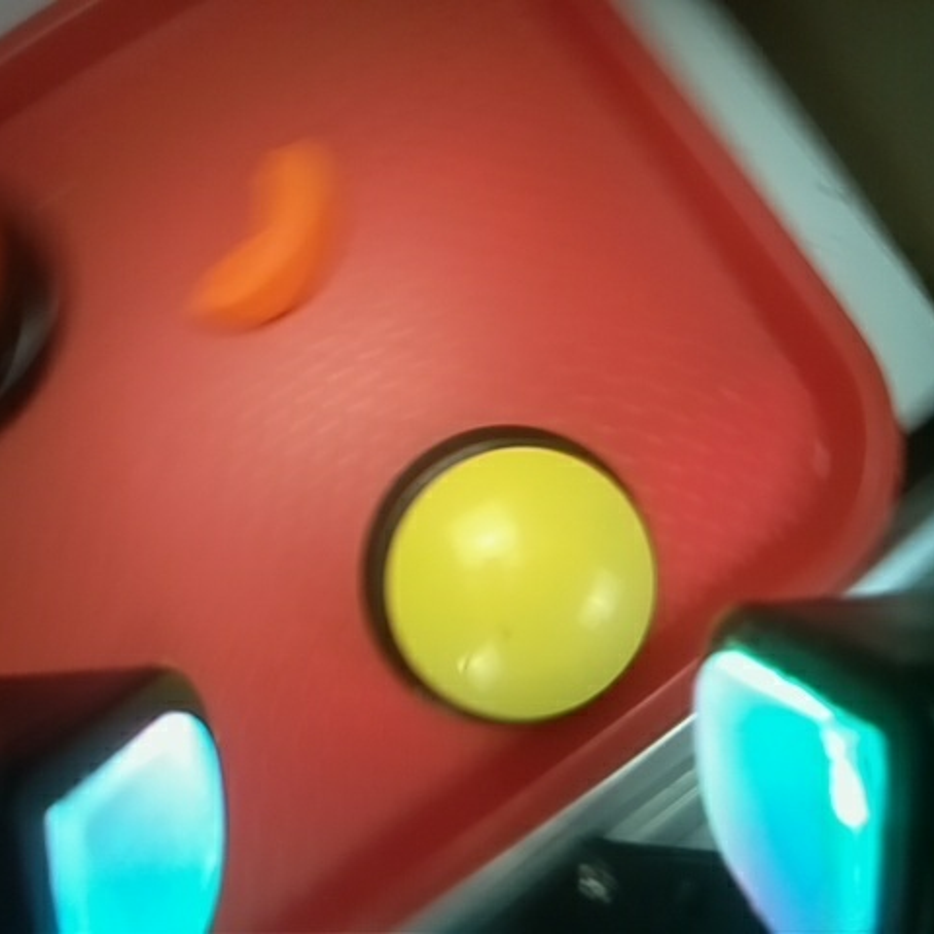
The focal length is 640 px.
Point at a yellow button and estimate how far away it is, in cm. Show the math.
Location: (520, 580)
Opposite edges: (366, 575), (656, 575)
Size in pixels = 656 - 366 = 290 px
Actual size ≈ 7.8 cm
Depth = focal length · actual size / size in pixels = 640 · 7.8 / 290 = 17.2 cm
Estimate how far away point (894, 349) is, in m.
0.22
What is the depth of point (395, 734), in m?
0.19
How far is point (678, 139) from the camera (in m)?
0.20
